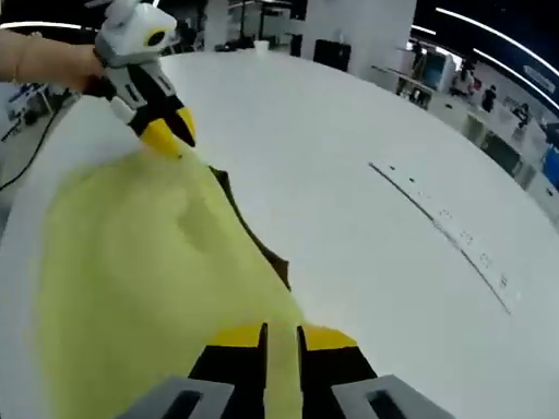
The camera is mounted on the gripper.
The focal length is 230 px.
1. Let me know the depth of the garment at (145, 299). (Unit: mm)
140 mm.
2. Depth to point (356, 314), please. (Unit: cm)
15.5 cm.
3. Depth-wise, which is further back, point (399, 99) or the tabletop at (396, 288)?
Point (399, 99).
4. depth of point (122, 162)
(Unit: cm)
25.5 cm.
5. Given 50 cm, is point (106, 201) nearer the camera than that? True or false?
True.
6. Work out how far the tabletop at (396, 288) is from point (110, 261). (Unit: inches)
9.8 in.
